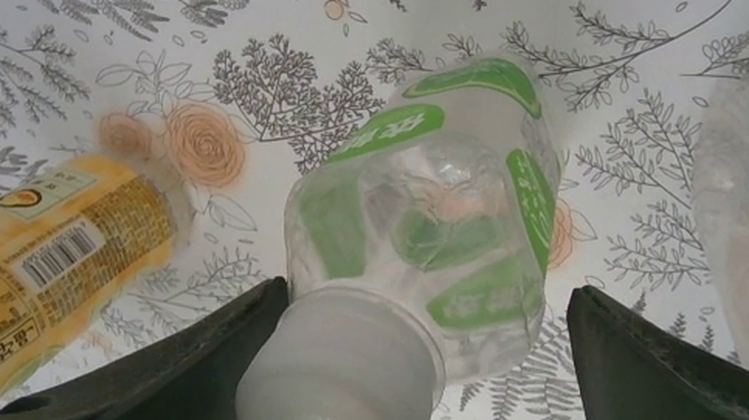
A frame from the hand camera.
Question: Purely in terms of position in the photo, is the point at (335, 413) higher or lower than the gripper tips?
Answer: Lower.

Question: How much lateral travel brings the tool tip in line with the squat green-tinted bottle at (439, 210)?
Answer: Right 0.3 cm.

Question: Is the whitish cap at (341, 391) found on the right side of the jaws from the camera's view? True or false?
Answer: False.

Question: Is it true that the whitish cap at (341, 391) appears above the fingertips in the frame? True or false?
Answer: False.

